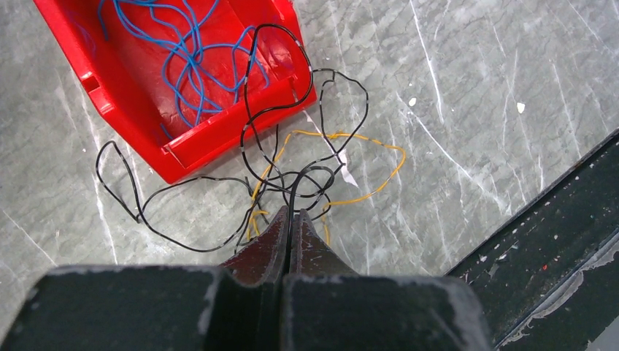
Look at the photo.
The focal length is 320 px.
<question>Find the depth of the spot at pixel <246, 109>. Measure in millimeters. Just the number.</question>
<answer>207</answer>
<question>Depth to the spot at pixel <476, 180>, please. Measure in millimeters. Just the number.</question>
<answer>274</answer>
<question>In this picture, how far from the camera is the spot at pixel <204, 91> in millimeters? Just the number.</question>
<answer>244</answer>
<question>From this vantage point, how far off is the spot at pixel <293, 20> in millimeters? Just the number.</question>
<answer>186</answer>
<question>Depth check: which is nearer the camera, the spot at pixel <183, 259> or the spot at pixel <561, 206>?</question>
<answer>spot at pixel <183, 259></answer>
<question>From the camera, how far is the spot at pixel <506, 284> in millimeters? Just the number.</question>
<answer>267</answer>
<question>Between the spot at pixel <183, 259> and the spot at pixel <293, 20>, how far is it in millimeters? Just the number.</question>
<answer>182</answer>
